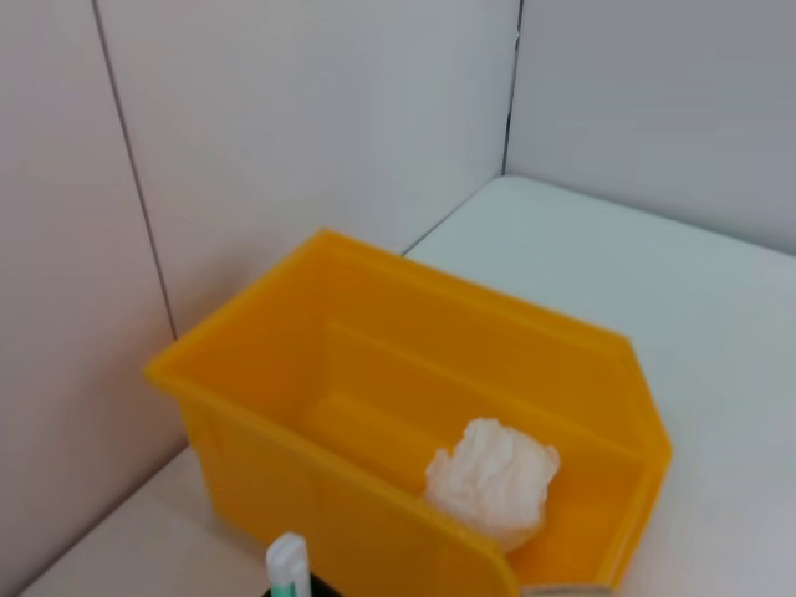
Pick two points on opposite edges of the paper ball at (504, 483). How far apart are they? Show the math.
Real span: about 5.4 cm
Opposite edges: (450, 450), (544, 508)
Apparent span = sqrt((544 - 450)^2 + (508 - 450)^2) = 110 px
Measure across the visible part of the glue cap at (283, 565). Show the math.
Real span: about 1.4 cm
Opposite edges: (266, 566), (307, 564)
Apparent span = sqrt((307 - 266)^2 + (566 - 564)^2) = 41 px
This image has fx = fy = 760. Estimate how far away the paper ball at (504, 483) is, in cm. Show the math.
Depth = focal length * real span / apparent span = 760 * 5.4 / 110 = 37.3 cm
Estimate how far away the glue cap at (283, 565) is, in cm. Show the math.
Depth = focal length * real span / apparent span = 760 * 1.4 / 41 = 26.0 cm
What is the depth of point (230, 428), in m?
0.34
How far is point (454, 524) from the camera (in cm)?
28.1
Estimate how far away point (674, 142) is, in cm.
61.3
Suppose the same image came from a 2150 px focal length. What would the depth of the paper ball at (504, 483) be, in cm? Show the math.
Depth = focal length * real span / apparent span = 2150 * 5.4 / 110 = 105.5 cm
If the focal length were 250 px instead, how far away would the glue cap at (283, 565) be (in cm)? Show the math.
Depth = focal length * real span / apparent span = 250 * 1.4 / 41 = 8.5 cm
